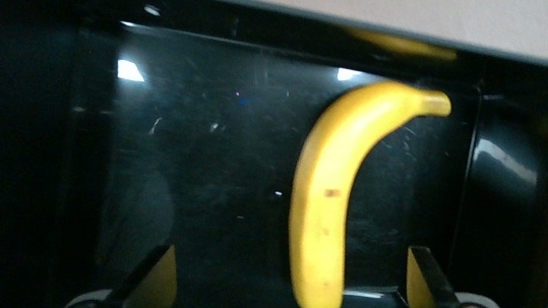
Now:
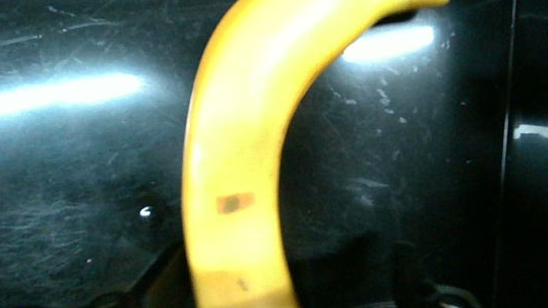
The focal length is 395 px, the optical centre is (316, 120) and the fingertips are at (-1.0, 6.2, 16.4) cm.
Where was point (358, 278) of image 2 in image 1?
[379, 240]
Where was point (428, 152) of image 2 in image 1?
[425, 177]
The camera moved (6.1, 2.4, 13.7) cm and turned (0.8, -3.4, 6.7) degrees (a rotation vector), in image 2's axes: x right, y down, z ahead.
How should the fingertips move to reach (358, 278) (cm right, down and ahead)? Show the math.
Same point in image 1: (379, 240)
Lens distortion: small
With the camera's turn undone = (379, 240) rotated by (-0.8, 3.4, -6.7) degrees = (418, 238)
Disparity in x = 418 - 358 = 60 px
Pixels from centre = 418 - 316 = 102 px
Depth = (focal length * move right - pixels from centre * move ahead) / disparity = (395 * 6.1 - 102 * 13.7) / 60 = (2409.5 - 1397.4) / 60 = 1012.1 / 60 = 16.9 cm
Right of the camera = (x - centre x) * depth / focal length = (358 - 316) * 16.9 / 395 = 1.8 cm
Down from the camera = (y - centre y) * depth / focal length = (278 - 120) * 16.9 / 395 = 6.8 cm
Offset = (right, down, depth) - fingertips = (1.8, 6.8, 16.9) - (-1.0, 6.2, 16.4) = (2.8, 0.6, 0.5) cm
Between the fingers? maybe
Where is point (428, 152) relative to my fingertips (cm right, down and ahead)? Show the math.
Same point in image 1: (425, 177)
Lens distortion: small
With the camera's turn undone = (425, 177) rotated by (-0.8, 3.4, -6.7) degrees = (457, 169)
Disparity in x = 457 - 428 = 29 px
Pixels from centre = 457 - 316 = 141 px
Depth = (focal length * move right - pixels from centre * move ahead) / disparity = (395 * 6.1 - 141 * 13.7) / 29 = (2409.5 - 1931.7) / 29 = 477.8 / 29 = 16.5 cm
Right of the camera = (x - centre x) * depth / focal length = (428 - 316) * 16.5 / 395 = 4.7 cm
Down from the camera = (y - centre y) * depth / focal length = (152 - 120) * 16.5 / 395 = 1.3 cm
Offset = (right, down, depth) - fingertips = (4.7, 1.3, 16.5) - (-1.0, 6.2, 16.4) = (5.7, -4.9, 0.1) cm
Between the fingers? no
